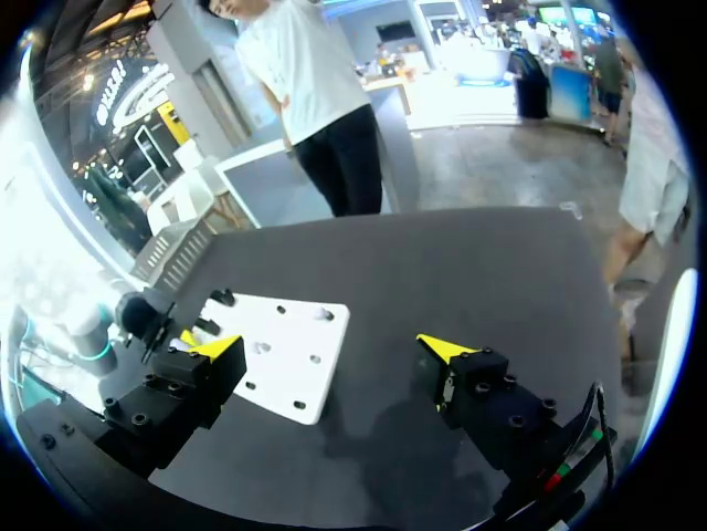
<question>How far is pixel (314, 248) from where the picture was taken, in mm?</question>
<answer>I'd estimate 411mm.</answer>
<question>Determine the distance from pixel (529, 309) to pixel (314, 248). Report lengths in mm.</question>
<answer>About 347mm.</answer>
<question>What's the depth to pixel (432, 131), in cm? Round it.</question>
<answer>It's 214cm away.</answer>
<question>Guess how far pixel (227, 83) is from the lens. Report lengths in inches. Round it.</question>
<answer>Looks like 85in.</answer>
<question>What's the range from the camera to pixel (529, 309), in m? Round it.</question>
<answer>I'd estimate 0.20m.</answer>
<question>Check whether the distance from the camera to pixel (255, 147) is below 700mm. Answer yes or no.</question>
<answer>No</answer>
